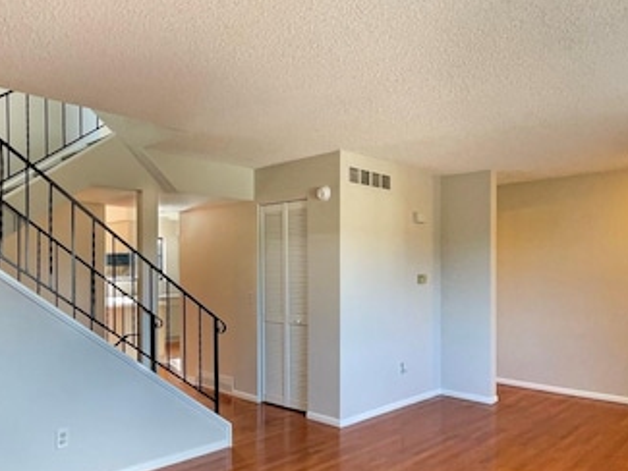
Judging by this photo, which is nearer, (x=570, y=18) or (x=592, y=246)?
(x=570, y=18)

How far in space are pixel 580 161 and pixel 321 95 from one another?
303cm

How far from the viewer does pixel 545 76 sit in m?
2.75

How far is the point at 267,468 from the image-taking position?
12.0 feet

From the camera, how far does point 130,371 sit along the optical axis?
364cm

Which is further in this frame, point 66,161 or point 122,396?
point 66,161

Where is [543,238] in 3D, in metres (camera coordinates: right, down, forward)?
(2.72, 0.04, 5.75)

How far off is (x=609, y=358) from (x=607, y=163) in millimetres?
2078

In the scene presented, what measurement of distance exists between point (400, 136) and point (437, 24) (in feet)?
6.16

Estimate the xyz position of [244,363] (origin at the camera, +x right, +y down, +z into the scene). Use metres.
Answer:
(-0.75, 1.46, 5.76)

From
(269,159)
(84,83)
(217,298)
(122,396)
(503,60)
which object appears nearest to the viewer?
(503,60)

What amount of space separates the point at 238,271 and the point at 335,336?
1.63 meters

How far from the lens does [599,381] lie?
205 inches

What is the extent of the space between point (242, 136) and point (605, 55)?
8.68 ft

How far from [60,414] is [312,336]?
2242 mm

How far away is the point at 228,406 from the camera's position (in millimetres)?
5436

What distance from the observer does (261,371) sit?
18.2 feet

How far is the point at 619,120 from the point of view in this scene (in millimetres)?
3475

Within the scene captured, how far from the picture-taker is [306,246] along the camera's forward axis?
16.7 ft

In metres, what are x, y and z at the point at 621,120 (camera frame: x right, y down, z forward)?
(2.20, -0.81, 3.47)

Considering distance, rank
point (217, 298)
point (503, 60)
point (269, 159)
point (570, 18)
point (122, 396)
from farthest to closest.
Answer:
point (217, 298), point (269, 159), point (122, 396), point (503, 60), point (570, 18)

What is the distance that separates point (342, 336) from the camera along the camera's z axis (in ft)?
15.2

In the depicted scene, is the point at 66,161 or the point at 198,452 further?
the point at 66,161
